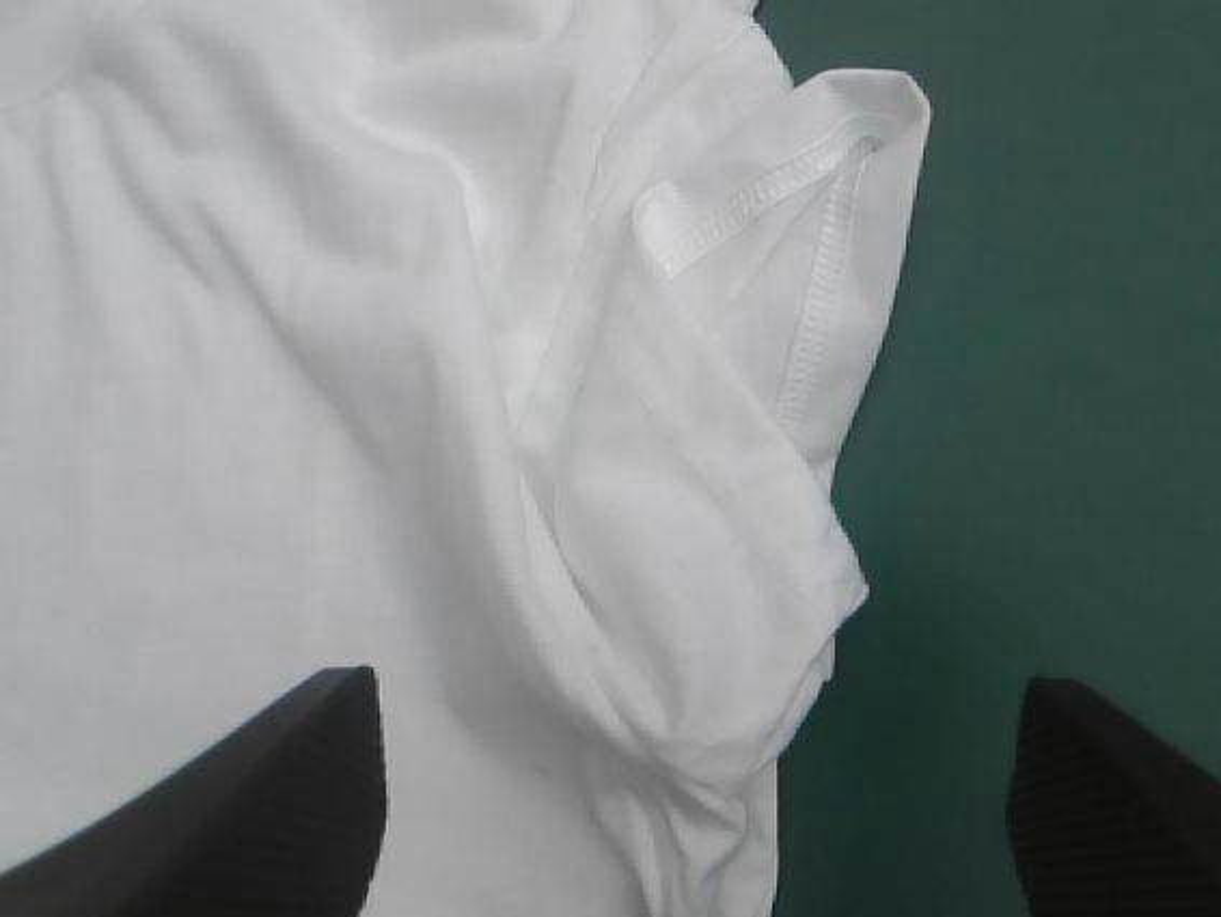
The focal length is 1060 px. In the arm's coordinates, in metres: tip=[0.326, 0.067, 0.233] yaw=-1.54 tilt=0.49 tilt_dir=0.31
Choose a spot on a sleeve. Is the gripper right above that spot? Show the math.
Sleeve: pixel (810, 193)
Spot straight below the gripper: (766, 664)
Gap right in the picture ≈ 0.009 m
Gap up in the picture ≈ 0.115 m
Picture right, in the arm's axes = (cos(yaw), sin(yaw)) = (cos(-1.54), sin(-1.54)) = (0.031, -1.000)
Picture up, in the arm's axes = (-sin(yaw), cos(yaw)) = (1.000, 0.031)
Move = gap right * picture right + gap up * picture up = 0.009 * (0.031, -1.000) + 0.115 * (1.000, 0.031) = (0.115, -0.005) m
New position = tip + move = (0.326, 0.067) + (0.115, -0.005) = (0.441, 0.062) m
Length of the move = sqrt(0.115^2 + (-0.005)^2) = 0.115 m
Lined up (within 0.02 m)? 0.115 >= 0.02, so no
